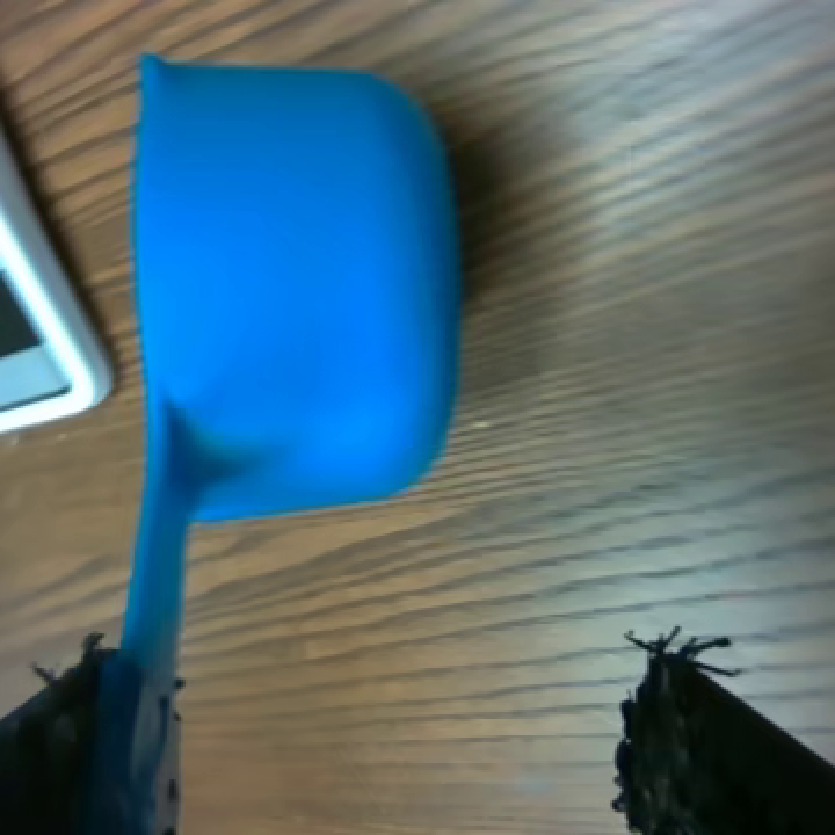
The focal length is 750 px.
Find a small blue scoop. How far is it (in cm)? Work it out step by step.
Pixel: (298, 251)
Endpoints: (150, 446), (430, 466)
Span in the image = √((430 − 150)² + (466 − 446)²) = 281 px
Physical span ≈ 4.7 cm
Depth = focal length × physical span ÷ span in the image = 750 × 4.7 ÷ 281 = 12.5 cm
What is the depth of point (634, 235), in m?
0.164
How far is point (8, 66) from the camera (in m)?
0.217
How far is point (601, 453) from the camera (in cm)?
18.5
